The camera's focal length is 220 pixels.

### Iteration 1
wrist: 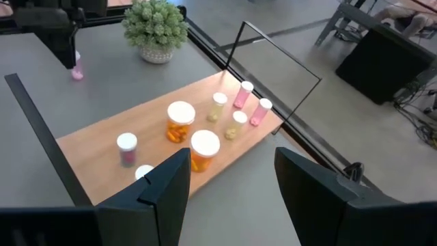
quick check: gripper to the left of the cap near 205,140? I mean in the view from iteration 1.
no
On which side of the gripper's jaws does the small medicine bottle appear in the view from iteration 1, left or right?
left

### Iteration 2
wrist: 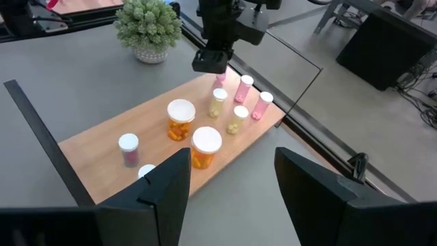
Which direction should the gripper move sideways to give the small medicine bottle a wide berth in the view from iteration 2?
right
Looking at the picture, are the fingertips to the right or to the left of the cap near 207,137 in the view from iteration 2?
right
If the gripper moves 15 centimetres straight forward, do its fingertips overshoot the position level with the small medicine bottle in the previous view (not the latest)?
no
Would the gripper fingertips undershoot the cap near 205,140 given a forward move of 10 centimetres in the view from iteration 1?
yes
